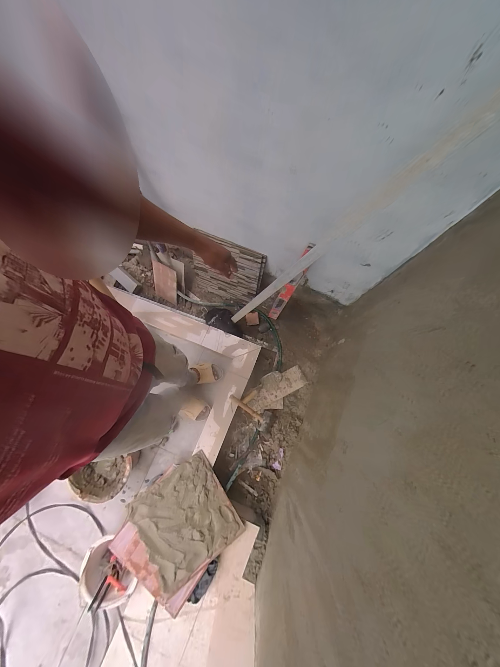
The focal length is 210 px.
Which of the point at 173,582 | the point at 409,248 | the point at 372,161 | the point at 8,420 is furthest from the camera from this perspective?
the point at 173,582

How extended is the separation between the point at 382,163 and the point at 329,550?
3.173 ft

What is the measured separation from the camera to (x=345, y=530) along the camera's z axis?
1.659 feet

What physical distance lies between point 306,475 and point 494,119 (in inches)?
39.71

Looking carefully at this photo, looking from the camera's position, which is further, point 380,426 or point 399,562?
point 380,426

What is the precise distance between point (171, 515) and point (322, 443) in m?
0.737

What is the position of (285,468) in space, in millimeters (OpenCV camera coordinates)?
(185, 696, 1105)

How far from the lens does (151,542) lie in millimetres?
907

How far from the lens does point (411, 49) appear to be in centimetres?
31.2

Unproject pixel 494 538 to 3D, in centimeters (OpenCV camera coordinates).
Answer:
(29.0, 24.3, 25.4)

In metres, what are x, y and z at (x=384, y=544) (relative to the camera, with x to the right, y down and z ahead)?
(0.244, 0.383, 0.390)

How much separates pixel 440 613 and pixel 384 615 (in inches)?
4.63

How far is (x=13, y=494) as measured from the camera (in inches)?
8.74

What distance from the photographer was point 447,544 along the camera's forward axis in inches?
11.63

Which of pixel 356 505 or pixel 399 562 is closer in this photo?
pixel 399 562

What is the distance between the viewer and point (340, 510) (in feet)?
1.800

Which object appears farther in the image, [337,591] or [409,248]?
[409,248]

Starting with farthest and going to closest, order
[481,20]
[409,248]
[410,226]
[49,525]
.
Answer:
1. [49,525]
2. [409,248]
3. [410,226]
4. [481,20]

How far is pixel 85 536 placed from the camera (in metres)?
1.055

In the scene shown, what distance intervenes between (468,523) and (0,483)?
53.6 cm

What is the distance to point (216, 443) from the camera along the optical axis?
1.058 metres

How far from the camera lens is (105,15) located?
460mm

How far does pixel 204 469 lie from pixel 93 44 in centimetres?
143.6
